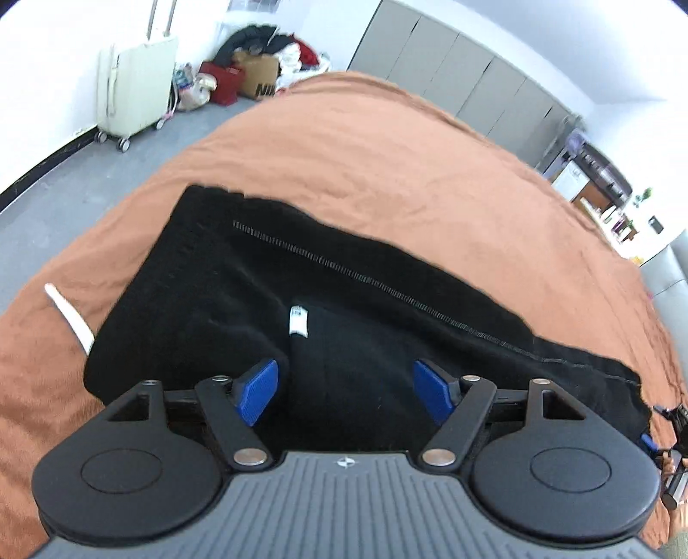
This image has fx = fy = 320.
- camera depth of the point at 333,59: 8.4 feet
- camera depth of the point at 524,53: 6.9 feet
- the point at 516,132 distance from viewpoint: 8.7 feet
- 3D dist the point at 581,281 to the point at 325,41: 10.1 feet
- the point at 325,41 depth: 8.1 feet
- 3D distance between the point at 333,59 and the point at 524,53: 6.2 feet
- depth reading for the point at 581,281: 2.2 feet
- extra depth of the point at 280,124 over the point at 148,314: 1.1 feet
